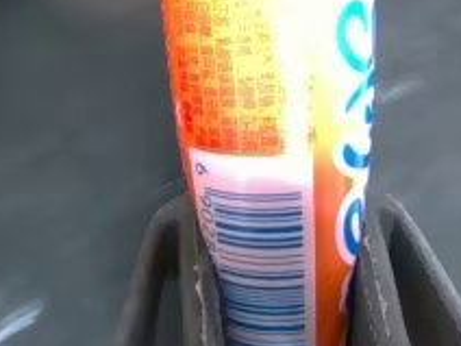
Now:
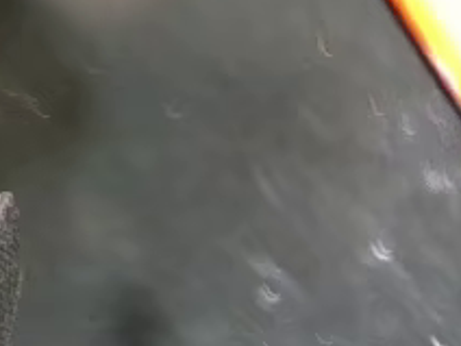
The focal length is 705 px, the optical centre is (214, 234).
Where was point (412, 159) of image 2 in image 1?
hidden
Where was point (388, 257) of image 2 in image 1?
hidden
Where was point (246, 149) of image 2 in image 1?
hidden
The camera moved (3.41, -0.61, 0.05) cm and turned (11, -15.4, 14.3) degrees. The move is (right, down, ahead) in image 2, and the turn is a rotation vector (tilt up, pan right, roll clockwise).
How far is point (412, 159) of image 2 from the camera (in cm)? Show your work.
In image 1: hidden, so can't triangulate
Depth by eye ≈ 21.5 cm
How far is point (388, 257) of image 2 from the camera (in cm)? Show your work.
In image 1: hidden, so can't triangulate
Depth by eye ≈ 20.6 cm
